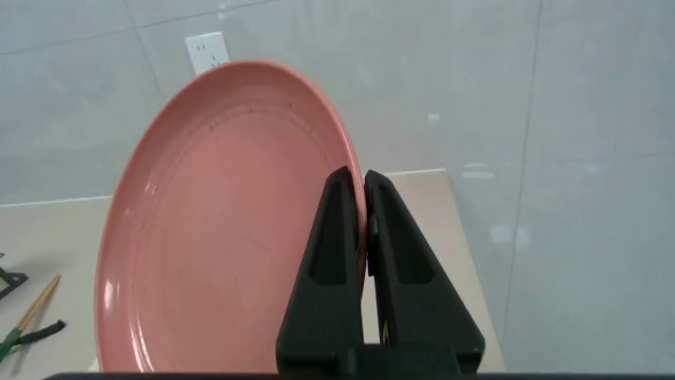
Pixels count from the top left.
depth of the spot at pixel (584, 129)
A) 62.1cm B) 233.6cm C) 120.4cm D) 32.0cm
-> A
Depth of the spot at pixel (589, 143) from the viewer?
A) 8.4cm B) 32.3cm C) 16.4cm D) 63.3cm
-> D
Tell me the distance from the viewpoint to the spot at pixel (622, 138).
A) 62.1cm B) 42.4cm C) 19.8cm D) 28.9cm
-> A
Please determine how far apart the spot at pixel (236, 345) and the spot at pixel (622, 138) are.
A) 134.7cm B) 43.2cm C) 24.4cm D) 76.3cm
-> D
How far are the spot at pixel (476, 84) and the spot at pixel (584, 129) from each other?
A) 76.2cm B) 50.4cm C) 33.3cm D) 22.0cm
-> D
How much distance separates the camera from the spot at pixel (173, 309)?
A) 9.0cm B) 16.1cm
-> B
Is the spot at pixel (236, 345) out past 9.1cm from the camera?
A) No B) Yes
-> B
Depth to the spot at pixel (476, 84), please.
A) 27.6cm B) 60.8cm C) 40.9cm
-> B
